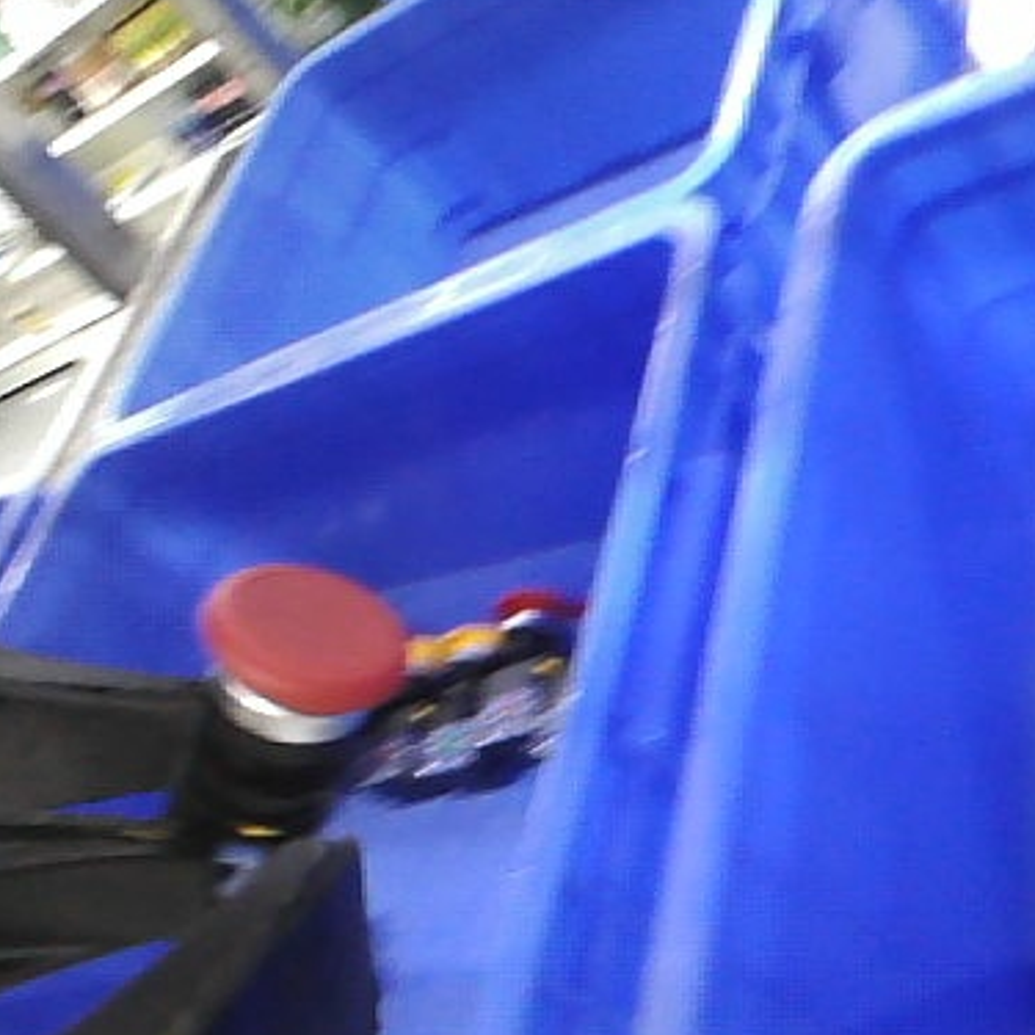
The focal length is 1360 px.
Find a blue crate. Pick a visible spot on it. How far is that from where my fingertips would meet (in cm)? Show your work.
Where the fingertips would meet: pixel (724, 923), depth ~ 11.7 cm
Blue crate: pixel (608, 64), depth ~ 83.9 cm
Ahead = object depth - fingertip depth = 83.9 - 11.7 = 72.2 cm
Right of the fingertips ~ -5.3 cm
Down from the fingertips ~ -33.1 cm
Straight-line distance = sqrt(ahead**2 + right**2 + down**2) = sqrt(72.2**2 + (-5.3)**2 + (-33.1)**2) = 79.6 cm
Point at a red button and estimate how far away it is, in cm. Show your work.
Pixel: (302, 636)
Edges: (213, 591), (400, 684)
Size in pixels = sqrt((400 - 213)**2 + (684 - 591)**2) = 209 px
Physical size ~ 3.7 cm
Depth = focal length * physical size / size in pixels = 1360 * 3.7 / 209 = 24.1 cm
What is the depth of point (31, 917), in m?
0.245
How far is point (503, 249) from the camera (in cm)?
94.5
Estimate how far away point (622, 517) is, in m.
0.411
